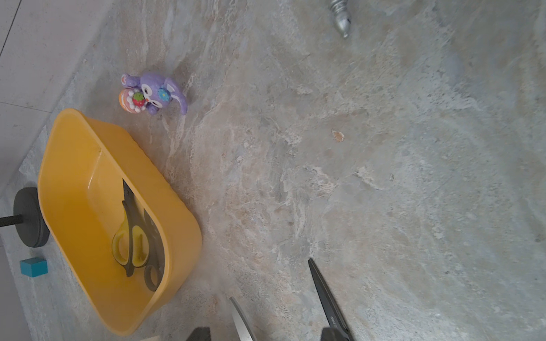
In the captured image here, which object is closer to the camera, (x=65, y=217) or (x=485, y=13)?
(x=485, y=13)

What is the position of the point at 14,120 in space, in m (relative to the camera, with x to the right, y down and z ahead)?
(-0.444, -0.079, 0.416)

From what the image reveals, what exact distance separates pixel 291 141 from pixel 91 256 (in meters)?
0.31

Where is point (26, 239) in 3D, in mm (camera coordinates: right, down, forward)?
(-513, 133, 483)

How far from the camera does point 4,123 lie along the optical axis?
41.0 cm

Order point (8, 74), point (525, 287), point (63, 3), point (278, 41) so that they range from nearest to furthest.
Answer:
1. point (525, 287)
2. point (278, 41)
3. point (63, 3)
4. point (8, 74)

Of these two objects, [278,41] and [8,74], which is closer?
[278,41]

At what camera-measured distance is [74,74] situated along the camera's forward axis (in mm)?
405

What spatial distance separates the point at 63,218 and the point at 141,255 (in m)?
0.12

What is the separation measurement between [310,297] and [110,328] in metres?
0.24

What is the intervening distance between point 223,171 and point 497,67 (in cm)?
23.9

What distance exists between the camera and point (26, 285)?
21.17 inches

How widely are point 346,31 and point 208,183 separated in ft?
0.64

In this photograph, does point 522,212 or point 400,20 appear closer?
point 522,212

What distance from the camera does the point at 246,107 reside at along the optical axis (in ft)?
0.87

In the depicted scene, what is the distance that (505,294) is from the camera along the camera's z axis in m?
0.17

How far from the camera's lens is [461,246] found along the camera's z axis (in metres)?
0.19

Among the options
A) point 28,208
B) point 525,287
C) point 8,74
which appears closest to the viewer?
point 525,287

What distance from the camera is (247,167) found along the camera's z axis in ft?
0.87

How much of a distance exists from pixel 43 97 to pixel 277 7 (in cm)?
42.0

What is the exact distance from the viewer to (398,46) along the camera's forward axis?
20.5 cm

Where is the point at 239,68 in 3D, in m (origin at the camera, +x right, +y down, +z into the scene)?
(-0.037, -0.098, 0.268)

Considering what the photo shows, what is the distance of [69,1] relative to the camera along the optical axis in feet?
1.07
